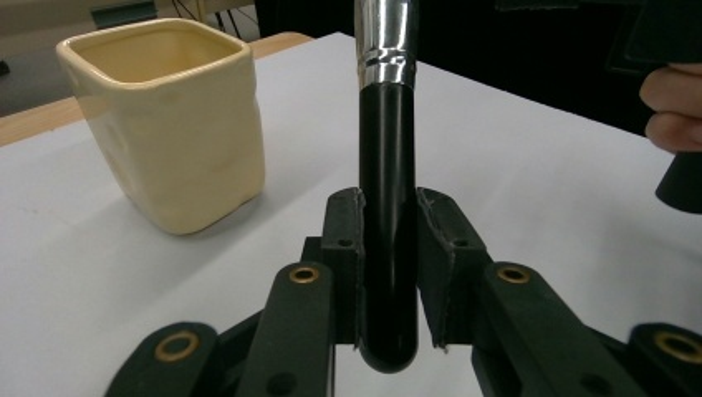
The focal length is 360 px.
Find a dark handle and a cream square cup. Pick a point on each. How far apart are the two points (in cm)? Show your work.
Dark handle: at (679, 192), depth ≈ 17.6 cm
Cream square cup: at (196, 101), depth ≈ 18.5 cm
Gap across the image ≈ 24.7 cm
Depth gap = 18.5 - 17.6 = 0.9 cm
Total distance = sqrt(gap across the image^2 + depth gap^2) = sqrt(24.7^2 + 0.9^2) = 24.7 cm
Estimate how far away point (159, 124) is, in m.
0.178
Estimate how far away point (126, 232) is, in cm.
24.0
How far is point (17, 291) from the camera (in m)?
0.203
